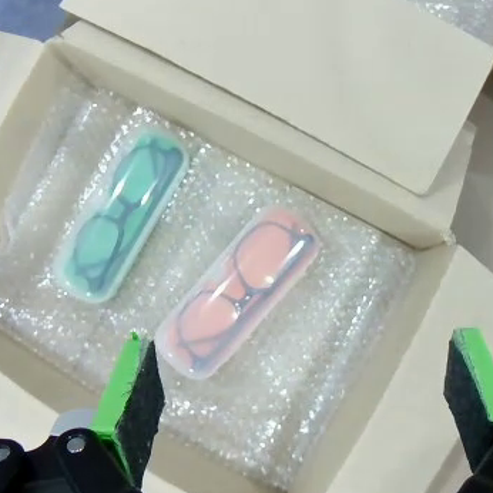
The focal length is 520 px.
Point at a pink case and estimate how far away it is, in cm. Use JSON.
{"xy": [275, 248], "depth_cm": 44.8}
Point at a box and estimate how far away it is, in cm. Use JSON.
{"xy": [311, 42], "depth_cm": 39.0}
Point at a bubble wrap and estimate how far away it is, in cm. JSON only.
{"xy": [257, 415], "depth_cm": 42.5}
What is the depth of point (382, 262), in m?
0.443
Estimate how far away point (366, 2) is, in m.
0.377
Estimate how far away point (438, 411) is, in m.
0.336
